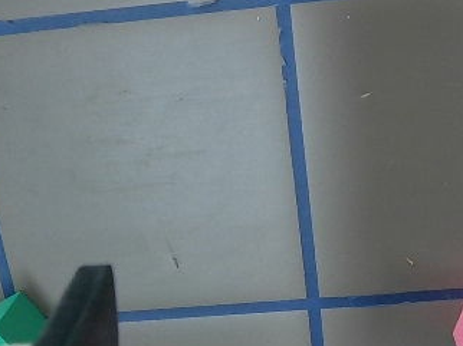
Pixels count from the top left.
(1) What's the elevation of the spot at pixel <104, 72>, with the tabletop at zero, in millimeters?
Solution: 0 millimeters
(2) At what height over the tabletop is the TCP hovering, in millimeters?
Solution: 307 millimeters
